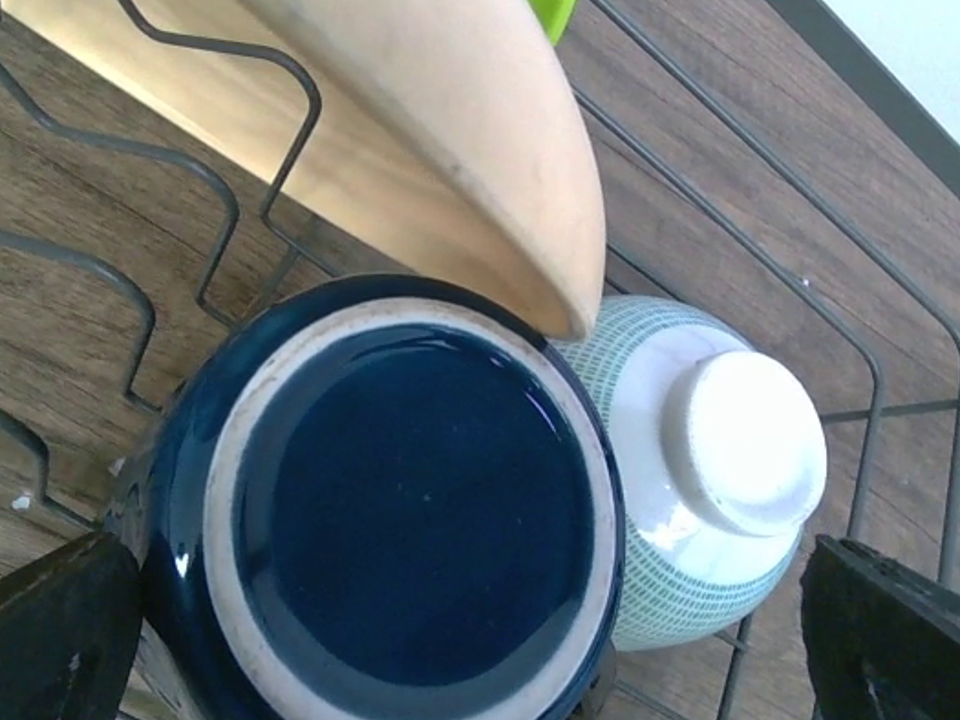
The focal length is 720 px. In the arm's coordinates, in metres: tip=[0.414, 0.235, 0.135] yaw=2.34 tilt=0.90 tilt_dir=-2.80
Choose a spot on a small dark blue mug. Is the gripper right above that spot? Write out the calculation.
Small dark blue mug: at (366, 514)
Where the gripper would land: (430, 580)
Offset right in the picture ~ -0.011 m
Offset up in the picture ~ 0.009 m
Picture right, in the arm's axes = (cos(yaw), sin(yaw)) = (cos(2.34), sin(2.34)) = (-0.696, 0.718)
Picture up, in the arm's axes = (-sin(yaw), cos(yaw)) = (-0.718, -0.696)
Move = offset right * picture right + offset up * picture up = -0.011 * (-0.696, 0.718) + 0.009 * (-0.718, -0.696) = (0.001, -0.014) m
Target = tip + move = (0.414, 0.235) + (0.001, -0.014) = (0.415, 0.221) m
Length of the move = sqrt(0.001**2 + (-0.014)**2) = 0.014 m
Lined up (within 0.02 m)? 0.014 < 0.02, so yes
